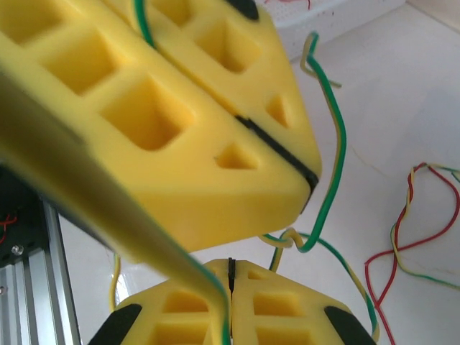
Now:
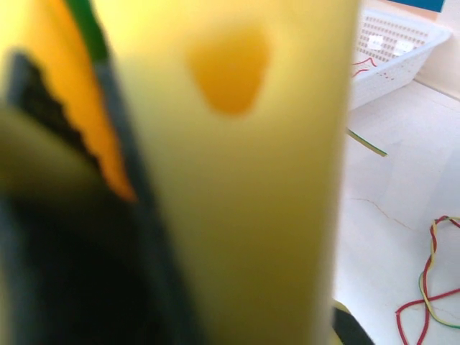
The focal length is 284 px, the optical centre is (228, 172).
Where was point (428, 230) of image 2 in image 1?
[406, 178]
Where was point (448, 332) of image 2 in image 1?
[412, 280]
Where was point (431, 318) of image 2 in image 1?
[398, 268]
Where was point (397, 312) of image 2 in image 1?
[366, 263]
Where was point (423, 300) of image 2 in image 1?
[393, 251]
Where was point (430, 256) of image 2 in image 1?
[405, 207]
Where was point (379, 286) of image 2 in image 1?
[351, 238]
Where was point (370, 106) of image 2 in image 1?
[356, 33]
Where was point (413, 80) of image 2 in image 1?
[406, 3]
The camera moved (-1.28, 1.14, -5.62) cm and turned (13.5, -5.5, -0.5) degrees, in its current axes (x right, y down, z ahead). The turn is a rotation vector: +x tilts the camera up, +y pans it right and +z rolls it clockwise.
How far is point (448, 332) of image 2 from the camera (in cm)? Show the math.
Match in image 1: (412, 280)
Lens distortion: small
Corrected for the turn = (412, 280) rotated by (-13.5, 5.5, 0.5) degrees = (482, 381)
Shift in y = 381 - 332 = 49 px
Pixels from centre = 381 - 172 = 209 px
Depth = (focal length × move down - pixels from centre × move ahead) / shift = (284 × 1.14 - 209 × (-5.62)) / 49 = (323.76 - (-1174.58)) / 49 = 1498.34 / 49 = 30.6 cm
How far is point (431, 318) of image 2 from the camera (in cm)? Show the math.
Match in image 1: (398, 268)
Lens distortion: small
Corrected for the turn = (398, 268) rotated by (-13.5, 5.5, 0.5) degrees = (461, 363)
Shift in y = 363 - 318 = 45 px
Pixels from centre = 363 - 172 = 191 px
Depth = (focal length × move down - pixels from centre × move ahead) / shift = (284 × 1.14 - 191 × (-5.62)) / 45 = (323.76 - (-1073.42)) / 45 = 1397.18 / 45 = 31.0 cm
